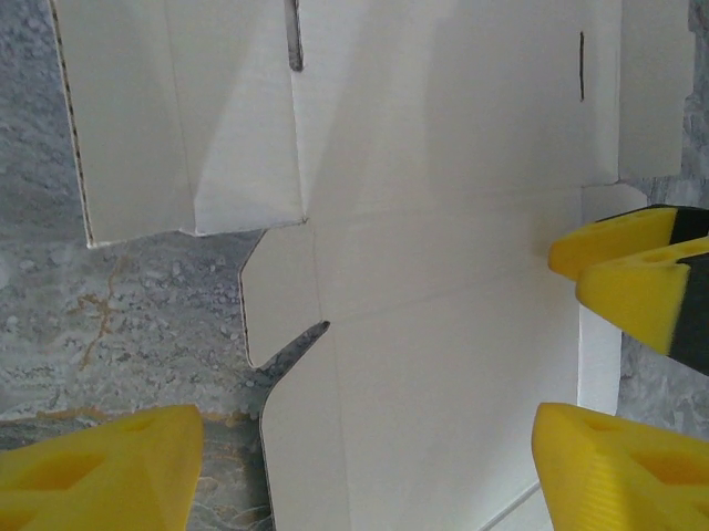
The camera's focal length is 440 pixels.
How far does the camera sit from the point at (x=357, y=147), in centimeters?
16.7 centimeters.
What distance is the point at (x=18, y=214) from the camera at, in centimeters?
10.7 centimeters.
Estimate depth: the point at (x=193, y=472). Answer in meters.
0.089 meters.
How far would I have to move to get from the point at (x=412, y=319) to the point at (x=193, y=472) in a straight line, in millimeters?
120 millimeters.
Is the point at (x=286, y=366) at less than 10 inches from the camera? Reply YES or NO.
YES.
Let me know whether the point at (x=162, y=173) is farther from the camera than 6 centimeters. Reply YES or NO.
YES.
